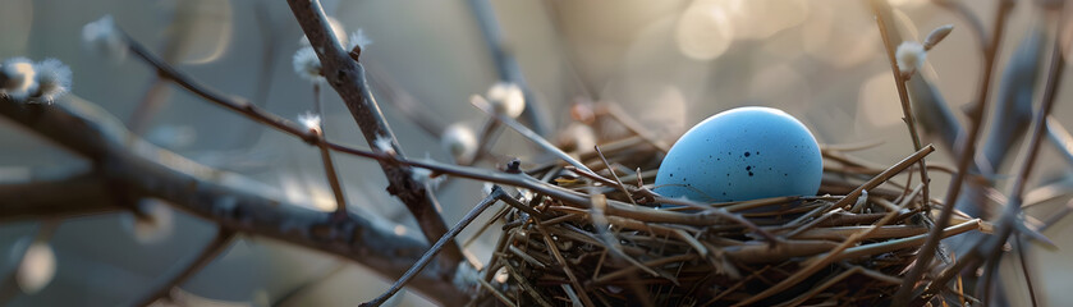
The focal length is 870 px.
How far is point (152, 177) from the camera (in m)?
0.21
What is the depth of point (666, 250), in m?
0.13
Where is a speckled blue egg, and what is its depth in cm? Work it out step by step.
Location: (742, 157)
Edge pixels: (660, 168), (819, 150)
Span in pixels = √((819 - 660)² + (168 - 150)²) = 160 px
Physical span ≈ 2.8 cm
Distance from the camera = focal length · physical span / span in pixels = 870 · 2.8 / 160 = 15.2 cm
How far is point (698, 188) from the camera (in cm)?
15.4
